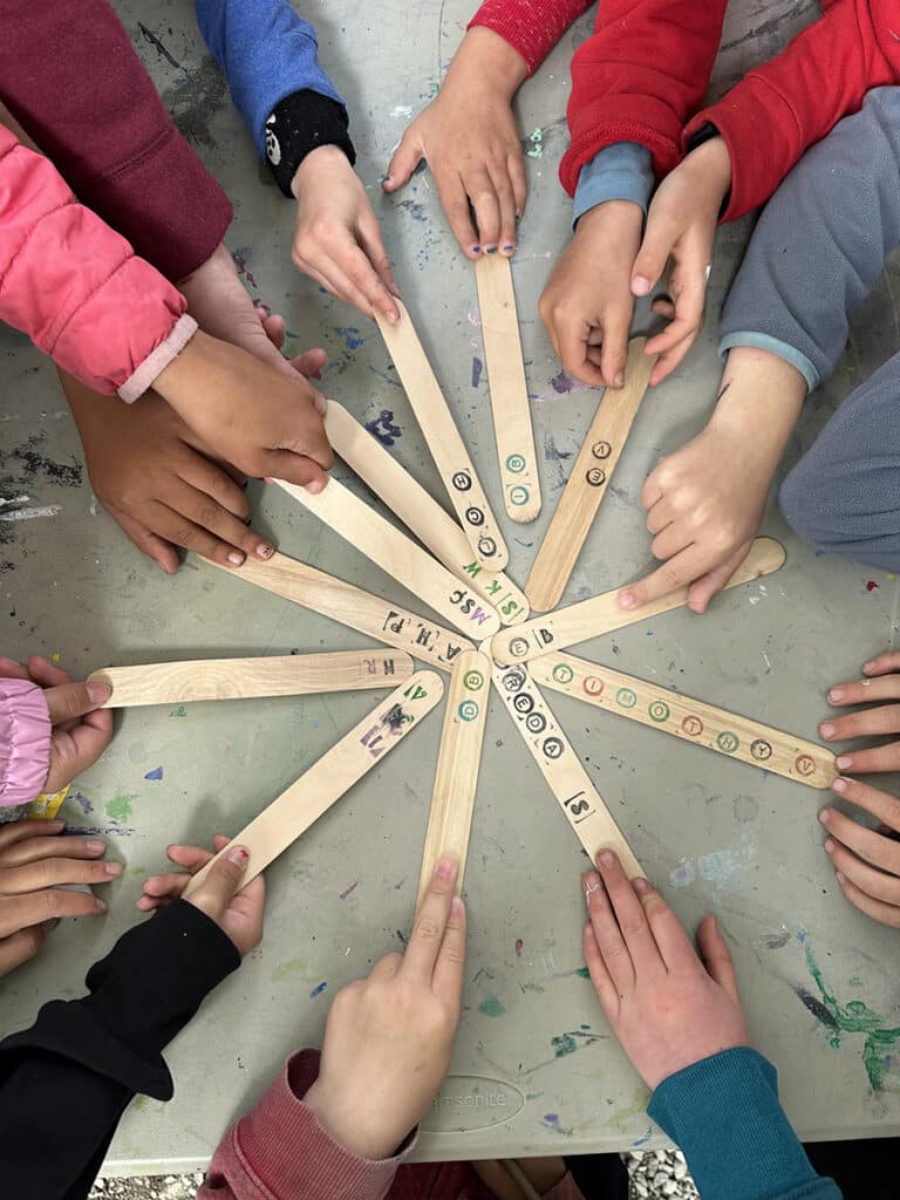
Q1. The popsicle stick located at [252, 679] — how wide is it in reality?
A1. Around 1.8 cm, I'd say.

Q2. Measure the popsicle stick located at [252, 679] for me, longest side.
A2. I'd say 14.8 cm.

